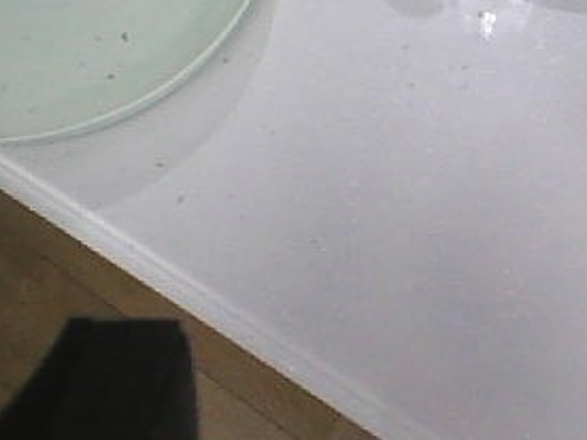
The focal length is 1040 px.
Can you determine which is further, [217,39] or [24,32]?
[24,32]

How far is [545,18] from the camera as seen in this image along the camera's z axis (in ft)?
1.227

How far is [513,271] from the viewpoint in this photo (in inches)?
13.63

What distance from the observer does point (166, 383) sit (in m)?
0.104

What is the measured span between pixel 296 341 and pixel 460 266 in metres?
0.059

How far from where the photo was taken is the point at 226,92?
0.378 m

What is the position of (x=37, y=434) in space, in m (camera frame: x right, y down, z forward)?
(-0.022, 0.018, 0.096)

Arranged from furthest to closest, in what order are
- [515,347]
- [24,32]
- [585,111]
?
[24,32] > [585,111] > [515,347]

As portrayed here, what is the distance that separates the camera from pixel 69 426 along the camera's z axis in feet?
0.318

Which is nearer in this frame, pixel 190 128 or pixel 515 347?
pixel 515 347

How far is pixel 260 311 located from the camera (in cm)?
35.2

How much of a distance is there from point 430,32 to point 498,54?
0.086ft

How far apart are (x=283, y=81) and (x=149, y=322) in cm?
26.8

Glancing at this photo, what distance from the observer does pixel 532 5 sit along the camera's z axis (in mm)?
376

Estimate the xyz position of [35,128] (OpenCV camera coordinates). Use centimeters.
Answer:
(-9.0, -3.2, 37.6)

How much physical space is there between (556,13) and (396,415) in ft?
0.510

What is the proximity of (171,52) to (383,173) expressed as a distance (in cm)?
8.9

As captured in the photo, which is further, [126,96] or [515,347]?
[126,96]

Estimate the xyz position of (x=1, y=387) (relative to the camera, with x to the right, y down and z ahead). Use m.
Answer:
(-0.313, 0.178, 1.198)

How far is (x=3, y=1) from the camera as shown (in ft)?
1.301

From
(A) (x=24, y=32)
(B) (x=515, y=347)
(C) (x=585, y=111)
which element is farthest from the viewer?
(A) (x=24, y=32)

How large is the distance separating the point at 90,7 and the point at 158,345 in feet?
0.992

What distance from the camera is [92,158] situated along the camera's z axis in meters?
0.376
